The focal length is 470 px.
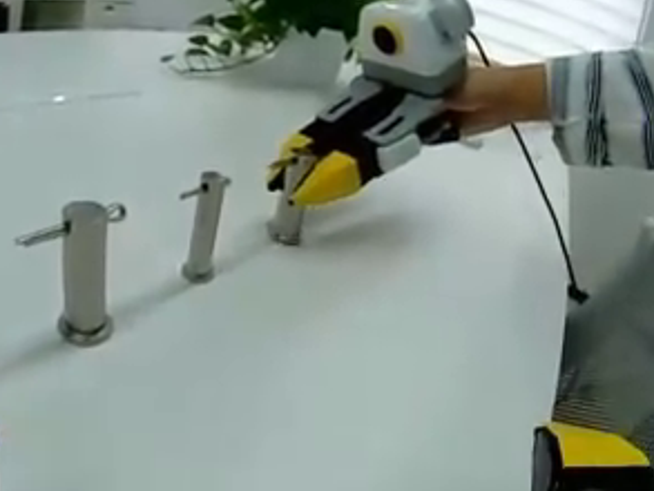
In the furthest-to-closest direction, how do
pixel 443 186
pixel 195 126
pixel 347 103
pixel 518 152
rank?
pixel 518 152, pixel 443 186, pixel 195 126, pixel 347 103

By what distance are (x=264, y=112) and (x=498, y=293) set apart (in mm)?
426

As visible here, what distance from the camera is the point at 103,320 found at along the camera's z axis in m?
0.201

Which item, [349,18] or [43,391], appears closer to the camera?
[43,391]

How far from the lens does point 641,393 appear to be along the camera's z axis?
0.832 feet

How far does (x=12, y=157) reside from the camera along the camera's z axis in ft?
1.077

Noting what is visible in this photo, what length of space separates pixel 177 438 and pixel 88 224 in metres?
0.093

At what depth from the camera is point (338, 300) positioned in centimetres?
29.3

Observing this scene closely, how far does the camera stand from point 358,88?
1.170 ft

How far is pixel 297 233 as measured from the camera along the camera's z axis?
0.334 meters

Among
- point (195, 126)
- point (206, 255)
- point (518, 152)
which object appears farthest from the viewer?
point (518, 152)

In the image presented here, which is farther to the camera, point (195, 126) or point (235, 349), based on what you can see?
point (195, 126)

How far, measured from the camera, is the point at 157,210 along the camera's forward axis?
32.2 centimetres

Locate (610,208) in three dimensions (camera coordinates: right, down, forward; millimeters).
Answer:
(1439, -168, 2082)

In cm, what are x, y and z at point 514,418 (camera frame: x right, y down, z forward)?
(10.6, 9.5, 23.8)

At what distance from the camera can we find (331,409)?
211 millimetres

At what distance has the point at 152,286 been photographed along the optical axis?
248mm

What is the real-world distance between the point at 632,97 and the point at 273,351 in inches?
12.71

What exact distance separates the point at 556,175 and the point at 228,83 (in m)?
0.680

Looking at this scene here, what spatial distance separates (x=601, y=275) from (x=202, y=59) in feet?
7.206

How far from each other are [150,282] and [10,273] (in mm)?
81

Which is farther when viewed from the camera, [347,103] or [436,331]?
[347,103]

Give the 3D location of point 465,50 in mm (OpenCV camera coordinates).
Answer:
(105, -140, 318)
